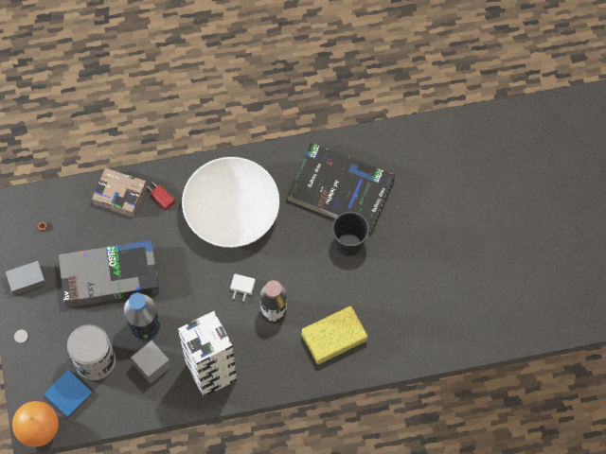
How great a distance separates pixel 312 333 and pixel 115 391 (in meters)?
0.374

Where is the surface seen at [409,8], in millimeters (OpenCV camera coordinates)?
(293, -601, 3941)

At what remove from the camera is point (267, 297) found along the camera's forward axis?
255.2 cm

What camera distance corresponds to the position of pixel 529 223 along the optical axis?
273.0 cm

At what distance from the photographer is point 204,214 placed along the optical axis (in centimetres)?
272.1

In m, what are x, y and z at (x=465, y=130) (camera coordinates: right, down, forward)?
(0.318, -0.188, 2.800)

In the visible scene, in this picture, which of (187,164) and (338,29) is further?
(338,29)

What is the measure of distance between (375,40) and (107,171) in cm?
136.9

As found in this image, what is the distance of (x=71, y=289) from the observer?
8.638ft

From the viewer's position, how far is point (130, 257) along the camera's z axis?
2657 mm

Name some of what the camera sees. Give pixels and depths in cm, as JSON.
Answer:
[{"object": "bottle", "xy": [274, 302], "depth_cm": 255.5}, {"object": "book", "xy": [339, 185], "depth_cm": 272.2}]

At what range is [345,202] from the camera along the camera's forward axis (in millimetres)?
2709

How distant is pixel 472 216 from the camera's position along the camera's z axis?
2734 mm

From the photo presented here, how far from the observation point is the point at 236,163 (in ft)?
8.930

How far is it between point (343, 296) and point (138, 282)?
0.380 metres

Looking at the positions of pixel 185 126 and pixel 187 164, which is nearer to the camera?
pixel 187 164

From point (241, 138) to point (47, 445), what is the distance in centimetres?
141.1

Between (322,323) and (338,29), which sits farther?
(338,29)
